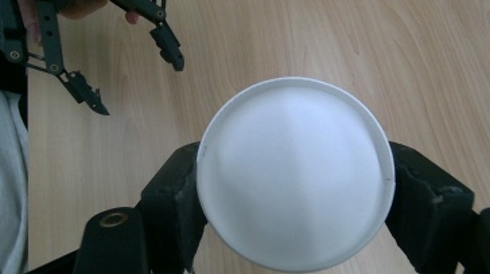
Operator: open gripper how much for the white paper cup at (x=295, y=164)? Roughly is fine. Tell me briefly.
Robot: The real width of the white paper cup at (x=295, y=164) is roughly 5 cm.
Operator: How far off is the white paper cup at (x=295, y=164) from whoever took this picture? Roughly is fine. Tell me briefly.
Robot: The white paper cup at (x=295, y=164) is at a depth of 8 cm.
